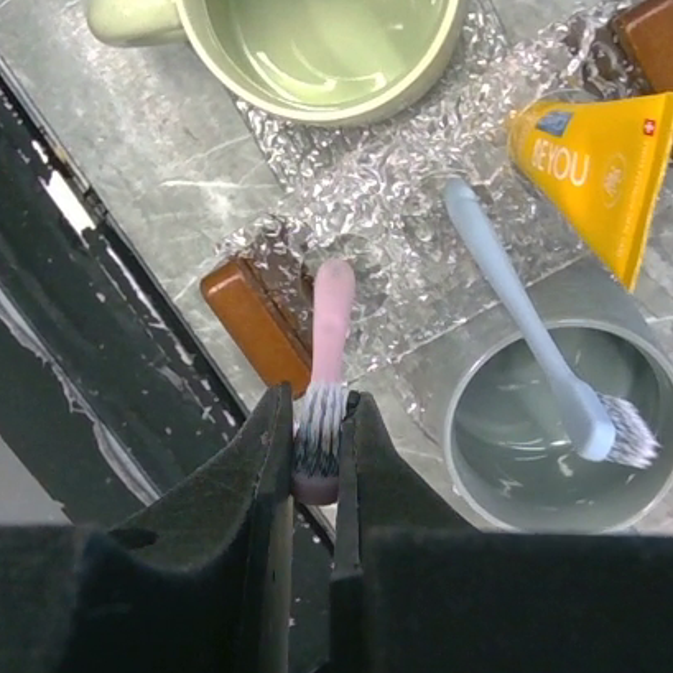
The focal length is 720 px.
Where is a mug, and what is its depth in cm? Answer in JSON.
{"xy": [315, 7], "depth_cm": 30.1}
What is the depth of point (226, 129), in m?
0.326
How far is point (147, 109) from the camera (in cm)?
32.6
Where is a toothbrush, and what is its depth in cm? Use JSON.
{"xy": [606, 427], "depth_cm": 15.1}
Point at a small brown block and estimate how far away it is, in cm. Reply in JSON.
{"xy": [654, 32], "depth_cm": 22.7}
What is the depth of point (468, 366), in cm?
26.1
